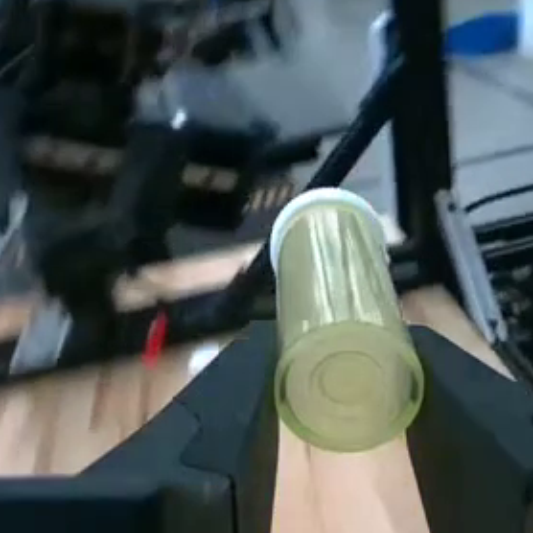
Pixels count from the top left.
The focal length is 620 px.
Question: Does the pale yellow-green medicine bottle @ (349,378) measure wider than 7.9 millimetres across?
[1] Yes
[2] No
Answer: [1] Yes

